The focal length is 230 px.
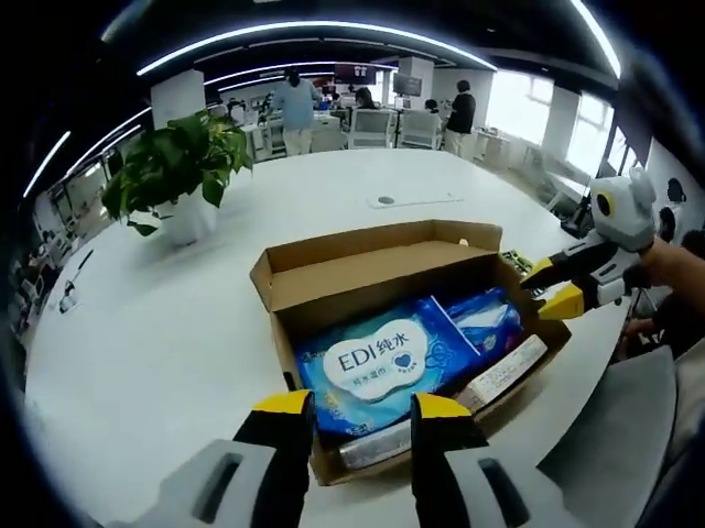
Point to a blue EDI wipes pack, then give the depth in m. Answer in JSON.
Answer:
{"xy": [380, 363], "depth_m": 0.219}

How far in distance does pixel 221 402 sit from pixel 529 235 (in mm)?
734

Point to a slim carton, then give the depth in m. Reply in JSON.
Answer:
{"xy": [501, 374], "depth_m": 0.184}

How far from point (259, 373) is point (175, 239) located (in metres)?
0.410

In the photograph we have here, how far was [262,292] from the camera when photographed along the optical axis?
0.658 feet

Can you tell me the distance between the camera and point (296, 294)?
0.751 ft

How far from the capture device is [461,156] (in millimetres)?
3023

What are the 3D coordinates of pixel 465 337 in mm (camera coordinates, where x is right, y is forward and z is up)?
(110, 231, -54)

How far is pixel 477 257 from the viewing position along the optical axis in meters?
0.267

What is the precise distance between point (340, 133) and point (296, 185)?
2.380m

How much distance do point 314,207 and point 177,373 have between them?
0.447m

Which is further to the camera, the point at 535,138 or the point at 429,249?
the point at 535,138

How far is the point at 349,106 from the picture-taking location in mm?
2247

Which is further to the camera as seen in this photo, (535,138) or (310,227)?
(535,138)

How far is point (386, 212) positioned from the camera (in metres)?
0.510

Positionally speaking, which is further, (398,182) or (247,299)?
(398,182)

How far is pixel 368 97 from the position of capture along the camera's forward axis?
201.3 centimetres

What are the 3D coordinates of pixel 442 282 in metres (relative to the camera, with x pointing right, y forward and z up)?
(0.093, 0.264, 0.006)

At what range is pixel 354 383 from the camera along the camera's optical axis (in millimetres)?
208
